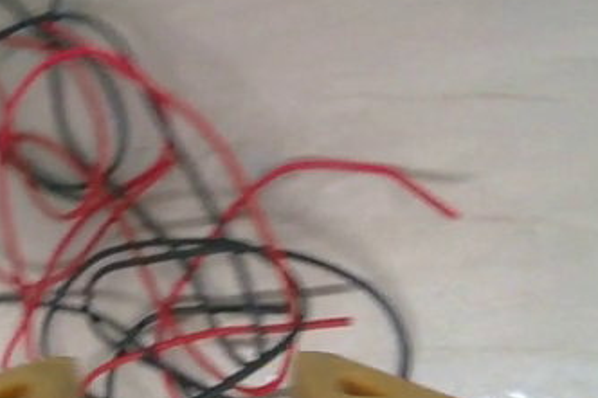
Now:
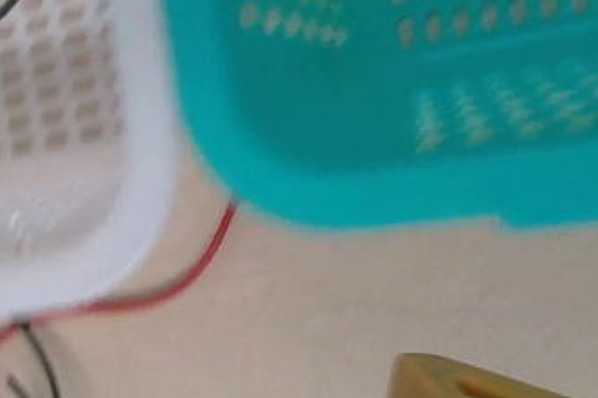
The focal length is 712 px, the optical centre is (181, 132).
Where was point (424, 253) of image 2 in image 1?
out of view
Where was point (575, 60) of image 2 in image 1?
out of view
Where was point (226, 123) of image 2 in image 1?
out of view
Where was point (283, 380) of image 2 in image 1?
out of view
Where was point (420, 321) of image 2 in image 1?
out of view
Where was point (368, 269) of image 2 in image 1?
out of view
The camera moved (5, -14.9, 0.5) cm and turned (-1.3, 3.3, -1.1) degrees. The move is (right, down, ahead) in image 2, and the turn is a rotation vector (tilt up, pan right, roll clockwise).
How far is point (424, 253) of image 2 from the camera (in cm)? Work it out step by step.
Same point in image 1: out of view, so can't triangulate
Estimated depth ≈ 24.4 cm
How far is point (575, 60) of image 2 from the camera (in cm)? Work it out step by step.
Same point in image 1: out of view, so can't triangulate
Estimated depth ≈ 21.9 cm
